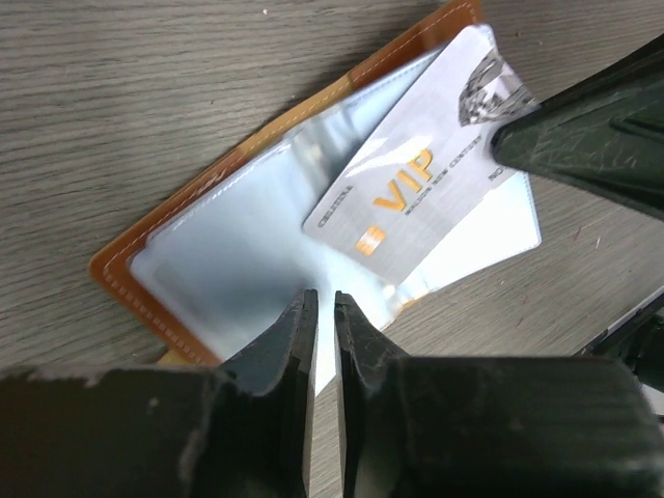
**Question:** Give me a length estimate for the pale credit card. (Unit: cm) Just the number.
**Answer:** 8.2

